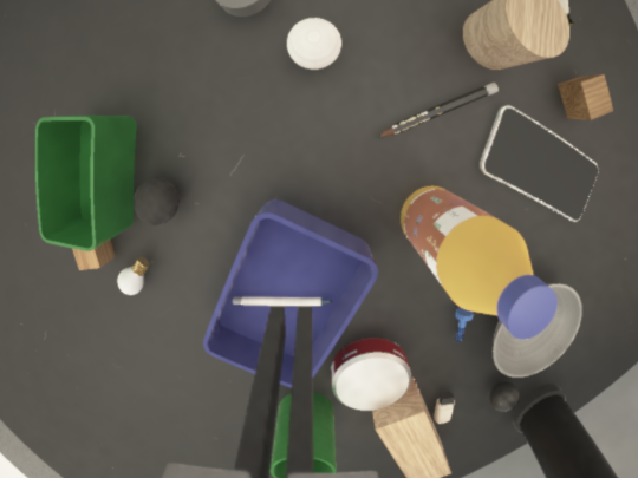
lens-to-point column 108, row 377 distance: 0.379m
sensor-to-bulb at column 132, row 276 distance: 0.303m
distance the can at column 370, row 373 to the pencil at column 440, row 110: 0.259m
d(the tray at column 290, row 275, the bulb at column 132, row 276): 0.159m
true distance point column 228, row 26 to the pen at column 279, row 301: 0.261m
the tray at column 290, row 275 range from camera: 0.322m
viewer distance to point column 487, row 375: 0.371m
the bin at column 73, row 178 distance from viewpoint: 0.279m
